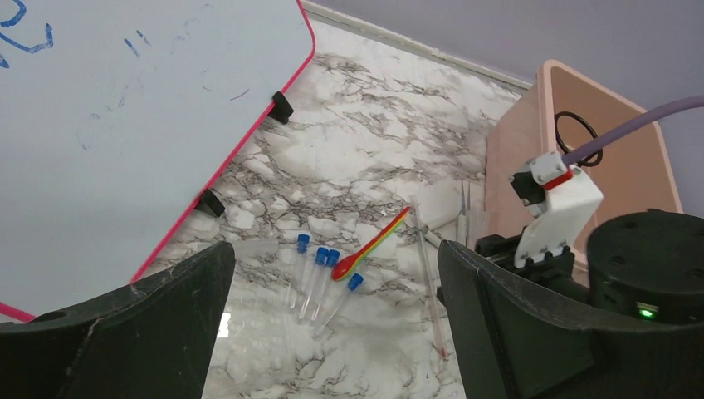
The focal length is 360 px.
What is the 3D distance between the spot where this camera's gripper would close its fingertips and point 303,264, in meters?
0.255

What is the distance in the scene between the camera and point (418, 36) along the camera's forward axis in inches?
24.94

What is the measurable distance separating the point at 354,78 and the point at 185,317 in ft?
1.592

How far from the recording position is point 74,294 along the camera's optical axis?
0.275m

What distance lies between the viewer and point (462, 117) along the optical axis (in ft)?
1.928

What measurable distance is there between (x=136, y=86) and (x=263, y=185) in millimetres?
161

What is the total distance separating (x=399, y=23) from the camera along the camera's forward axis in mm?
612

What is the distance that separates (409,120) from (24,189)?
44.4 centimetres

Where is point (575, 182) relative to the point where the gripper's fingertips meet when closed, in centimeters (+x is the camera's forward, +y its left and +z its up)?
(8.6, -15.3, 3.3)

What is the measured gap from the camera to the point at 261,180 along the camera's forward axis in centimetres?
41.6

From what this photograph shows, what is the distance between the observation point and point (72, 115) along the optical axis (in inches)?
10.24

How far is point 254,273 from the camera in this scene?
0.373m

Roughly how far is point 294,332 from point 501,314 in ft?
1.015

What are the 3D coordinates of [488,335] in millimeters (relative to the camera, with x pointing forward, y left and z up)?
(98, -36, -36)

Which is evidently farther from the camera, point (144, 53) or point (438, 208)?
point (438, 208)

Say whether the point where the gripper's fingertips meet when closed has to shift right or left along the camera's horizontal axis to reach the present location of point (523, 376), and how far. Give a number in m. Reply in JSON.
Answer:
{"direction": "right", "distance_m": 0.045}

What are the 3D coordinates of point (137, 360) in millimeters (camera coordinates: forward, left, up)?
(80, 49, -35)

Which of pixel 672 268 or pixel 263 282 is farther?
pixel 263 282

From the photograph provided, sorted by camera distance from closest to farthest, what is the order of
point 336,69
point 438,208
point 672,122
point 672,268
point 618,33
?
point 672,268 < point 438,208 < point 336,69 < point 618,33 < point 672,122

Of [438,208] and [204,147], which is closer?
[204,147]

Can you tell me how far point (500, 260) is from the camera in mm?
263

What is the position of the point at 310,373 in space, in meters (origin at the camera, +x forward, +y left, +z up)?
(0.355, 0.044, -0.169)

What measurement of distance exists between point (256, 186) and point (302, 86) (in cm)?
16.7

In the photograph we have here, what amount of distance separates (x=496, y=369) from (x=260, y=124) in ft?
1.343

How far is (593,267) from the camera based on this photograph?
0.562 feet

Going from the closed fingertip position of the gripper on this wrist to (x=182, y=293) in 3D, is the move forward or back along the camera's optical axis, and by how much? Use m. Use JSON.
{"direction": "back", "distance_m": 0.048}

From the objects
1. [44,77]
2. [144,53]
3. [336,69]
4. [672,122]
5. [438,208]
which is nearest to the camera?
[44,77]
